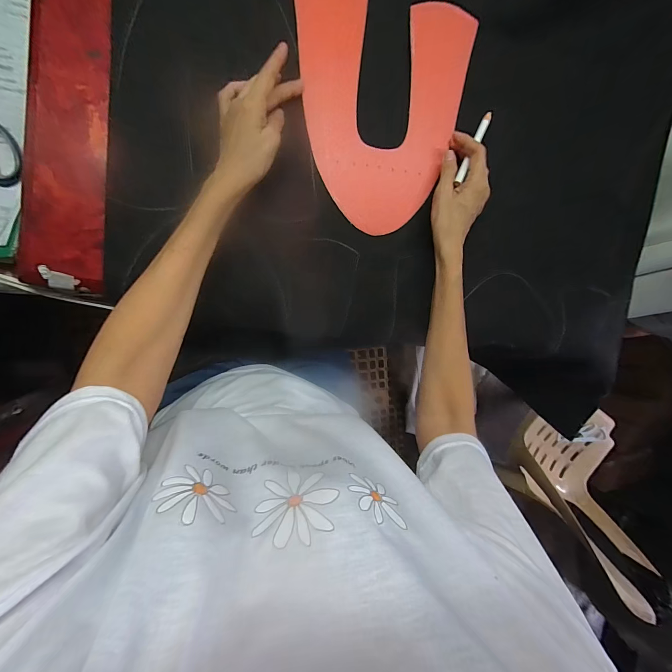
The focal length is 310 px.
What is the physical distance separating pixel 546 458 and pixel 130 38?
144.0 centimetres

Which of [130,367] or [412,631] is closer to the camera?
[412,631]

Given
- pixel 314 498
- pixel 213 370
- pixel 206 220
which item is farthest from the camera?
pixel 213 370

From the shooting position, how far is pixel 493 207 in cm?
51.3

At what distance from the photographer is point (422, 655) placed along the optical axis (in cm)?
16.0

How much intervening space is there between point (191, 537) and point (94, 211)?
1.154 feet

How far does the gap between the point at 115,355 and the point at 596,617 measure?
292.0 centimetres

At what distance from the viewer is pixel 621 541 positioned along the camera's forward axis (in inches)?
37.48

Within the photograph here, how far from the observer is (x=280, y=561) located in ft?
0.62

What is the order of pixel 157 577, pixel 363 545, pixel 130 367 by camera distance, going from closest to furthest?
1. pixel 157 577
2. pixel 363 545
3. pixel 130 367

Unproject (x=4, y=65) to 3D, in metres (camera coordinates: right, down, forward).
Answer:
(-0.373, -0.304, 0.348)

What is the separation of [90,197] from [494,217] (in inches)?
22.16

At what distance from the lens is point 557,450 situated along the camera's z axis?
1.10 m

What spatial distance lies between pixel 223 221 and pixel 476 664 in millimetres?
384

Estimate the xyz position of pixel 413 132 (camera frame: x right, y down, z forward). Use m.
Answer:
(0.099, -0.261, 0.396)

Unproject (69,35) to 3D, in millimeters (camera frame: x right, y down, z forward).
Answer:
(-277, -313, 322)

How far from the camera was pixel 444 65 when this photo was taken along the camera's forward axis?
39.1 centimetres

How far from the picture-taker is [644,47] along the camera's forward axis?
1.335ft

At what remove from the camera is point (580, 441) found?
1101 mm

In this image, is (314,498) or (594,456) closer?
(314,498)

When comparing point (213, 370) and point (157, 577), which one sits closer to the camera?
point (157, 577)

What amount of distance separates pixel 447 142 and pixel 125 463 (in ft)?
1.60

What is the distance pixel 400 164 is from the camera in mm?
396
